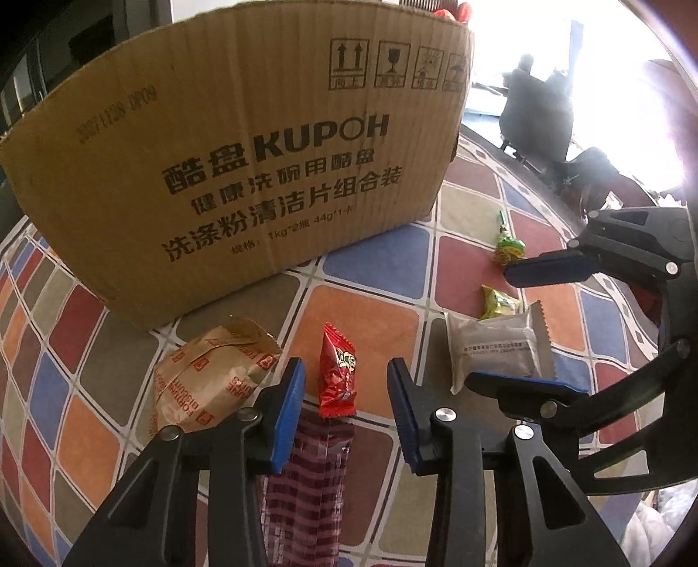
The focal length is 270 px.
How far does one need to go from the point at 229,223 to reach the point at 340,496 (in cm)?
13.7

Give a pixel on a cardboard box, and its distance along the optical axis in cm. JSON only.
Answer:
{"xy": [244, 175], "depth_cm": 9.6}

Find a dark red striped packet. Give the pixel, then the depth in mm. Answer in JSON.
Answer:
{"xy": [306, 476], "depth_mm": 103}

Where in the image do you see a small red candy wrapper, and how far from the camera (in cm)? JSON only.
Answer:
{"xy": [337, 375], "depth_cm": 11.6}

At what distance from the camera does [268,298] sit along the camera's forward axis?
0.158m

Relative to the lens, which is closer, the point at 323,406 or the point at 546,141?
the point at 323,406

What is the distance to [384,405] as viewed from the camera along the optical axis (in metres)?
0.130

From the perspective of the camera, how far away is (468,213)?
0.211m

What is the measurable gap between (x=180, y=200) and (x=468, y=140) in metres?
0.358

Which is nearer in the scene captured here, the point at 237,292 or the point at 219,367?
the point at 219,367

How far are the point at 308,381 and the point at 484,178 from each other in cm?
26.8

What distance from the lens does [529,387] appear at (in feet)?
0.265

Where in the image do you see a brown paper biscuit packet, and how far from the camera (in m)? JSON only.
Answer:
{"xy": [210, 380], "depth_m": 0.090}

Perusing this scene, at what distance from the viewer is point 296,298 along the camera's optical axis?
0.159 meters

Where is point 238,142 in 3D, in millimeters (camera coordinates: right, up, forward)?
(-40, 58, 83)

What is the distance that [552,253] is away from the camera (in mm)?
107

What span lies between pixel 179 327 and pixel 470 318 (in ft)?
0.602

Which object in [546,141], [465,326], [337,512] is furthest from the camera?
[546,141]

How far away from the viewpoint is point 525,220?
0.708 ft

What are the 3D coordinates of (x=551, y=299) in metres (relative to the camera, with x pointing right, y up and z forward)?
(0.165, -0.002, 0.169)

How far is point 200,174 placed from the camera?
0.085m
